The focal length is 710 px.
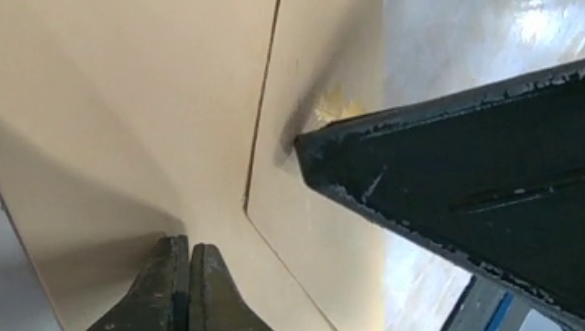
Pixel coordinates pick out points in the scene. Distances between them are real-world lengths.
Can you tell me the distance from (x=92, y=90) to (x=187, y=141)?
0.03 meters

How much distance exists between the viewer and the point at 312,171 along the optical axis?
0.16m

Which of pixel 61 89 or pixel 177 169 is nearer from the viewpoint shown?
pixel 61 89

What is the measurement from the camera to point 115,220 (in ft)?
0.43

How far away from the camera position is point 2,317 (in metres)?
0.12

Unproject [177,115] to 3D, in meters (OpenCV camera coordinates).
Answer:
(-0.022, -0.010, 0.135)

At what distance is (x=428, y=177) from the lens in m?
0.16

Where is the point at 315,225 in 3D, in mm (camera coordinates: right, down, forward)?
(5, 16, 199)

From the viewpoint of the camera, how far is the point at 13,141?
0.346 ft

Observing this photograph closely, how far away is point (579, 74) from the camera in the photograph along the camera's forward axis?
15.2 centimetres

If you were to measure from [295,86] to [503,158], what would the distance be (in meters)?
0.05

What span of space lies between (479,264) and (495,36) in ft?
0.41

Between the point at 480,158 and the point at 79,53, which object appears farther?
the point at 480,158

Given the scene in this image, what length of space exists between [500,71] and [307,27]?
13.7 centimetres

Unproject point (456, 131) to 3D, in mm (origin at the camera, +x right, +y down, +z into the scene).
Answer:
(34, -7, 159)

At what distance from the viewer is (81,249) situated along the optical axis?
12.7cm

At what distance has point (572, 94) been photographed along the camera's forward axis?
0.511ft

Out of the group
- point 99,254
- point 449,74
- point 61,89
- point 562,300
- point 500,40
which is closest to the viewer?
point 61,89

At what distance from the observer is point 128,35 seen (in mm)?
117

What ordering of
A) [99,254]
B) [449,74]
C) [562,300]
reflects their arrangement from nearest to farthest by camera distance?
[99,254] → [562,300] → [449,74]

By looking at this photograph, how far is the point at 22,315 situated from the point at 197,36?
2.36 inches

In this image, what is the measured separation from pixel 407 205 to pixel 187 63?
0.196 ft

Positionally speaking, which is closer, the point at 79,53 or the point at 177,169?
the point at 79,53
